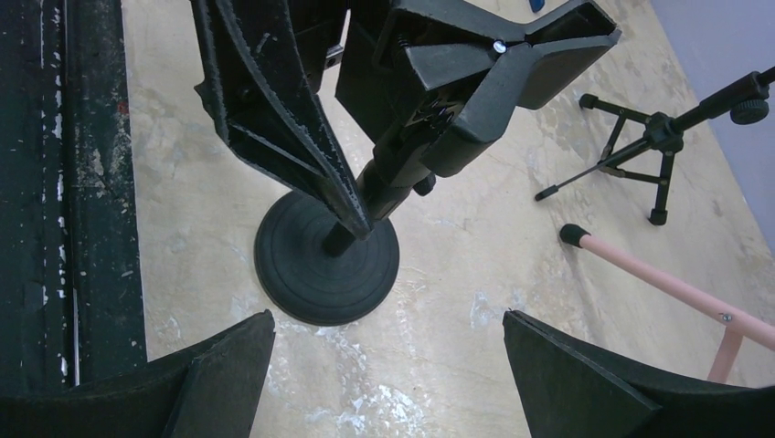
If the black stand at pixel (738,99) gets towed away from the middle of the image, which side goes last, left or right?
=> Left.
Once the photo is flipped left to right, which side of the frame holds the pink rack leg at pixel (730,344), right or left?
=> Left.
